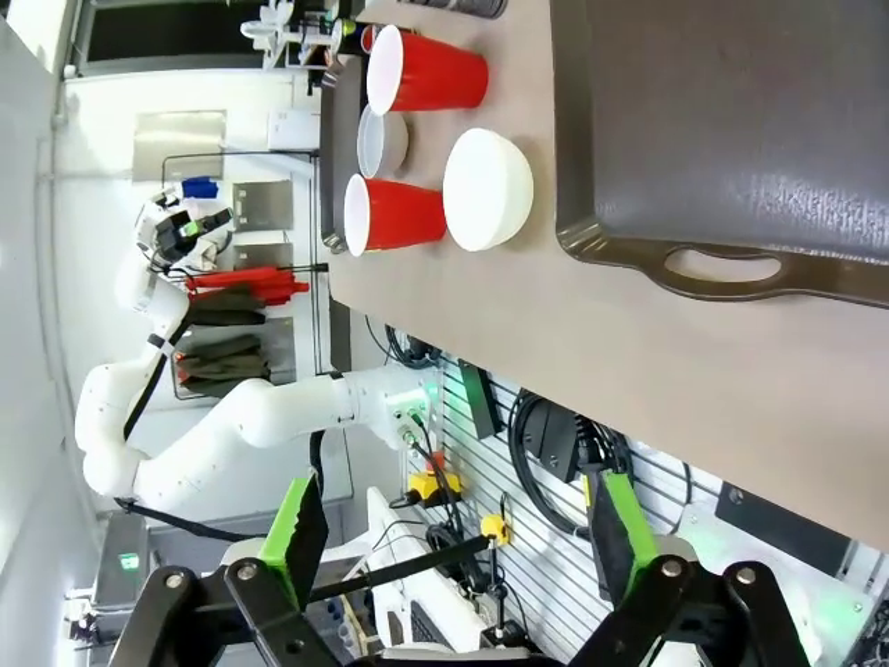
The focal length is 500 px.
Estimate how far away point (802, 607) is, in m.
0.341
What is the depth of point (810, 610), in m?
0.334
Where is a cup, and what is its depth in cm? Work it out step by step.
Location: (386, 214)
Edges: (388, 181), (398, 247)
Span in the image = sqrt((398 - 388)^2 + (247 - 181)^2) = 67 px
Actual span ≈ 7.9 cm
Depth = focal length * actual span / span in the image = 500 * 7.9 / 67 = 59.0 cm
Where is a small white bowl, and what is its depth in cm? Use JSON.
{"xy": [381, 132], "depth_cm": 64.1}
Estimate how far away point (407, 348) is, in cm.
104.1
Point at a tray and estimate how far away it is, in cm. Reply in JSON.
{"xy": [724, 124], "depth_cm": 25.9}
